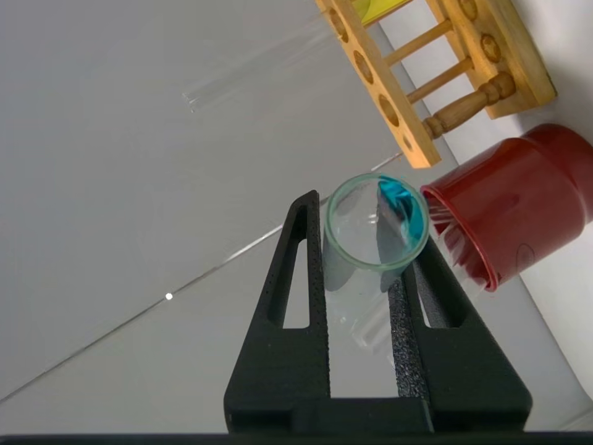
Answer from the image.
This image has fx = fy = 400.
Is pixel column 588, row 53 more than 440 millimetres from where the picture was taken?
No.
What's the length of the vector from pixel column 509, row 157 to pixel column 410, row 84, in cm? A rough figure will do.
Approximately 23 centimetres.
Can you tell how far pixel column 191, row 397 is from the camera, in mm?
Approximately 496 millimetres.
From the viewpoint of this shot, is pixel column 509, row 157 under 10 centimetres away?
No.
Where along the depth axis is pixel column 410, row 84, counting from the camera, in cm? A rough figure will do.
Approximately 44 centimetres.
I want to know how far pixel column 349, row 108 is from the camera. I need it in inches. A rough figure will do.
Approximately 18 inches.
